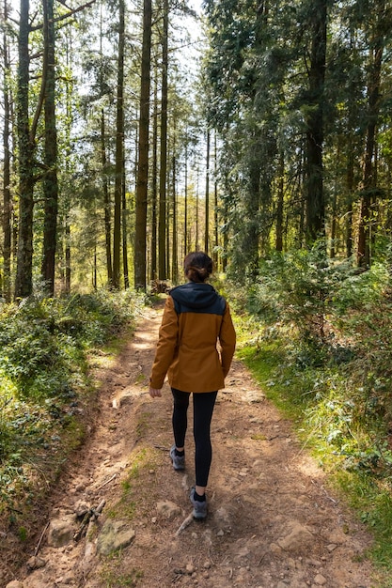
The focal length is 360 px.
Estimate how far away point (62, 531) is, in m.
3.131
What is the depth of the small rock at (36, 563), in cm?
286.6
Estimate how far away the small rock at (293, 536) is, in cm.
282.8
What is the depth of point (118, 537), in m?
2.928
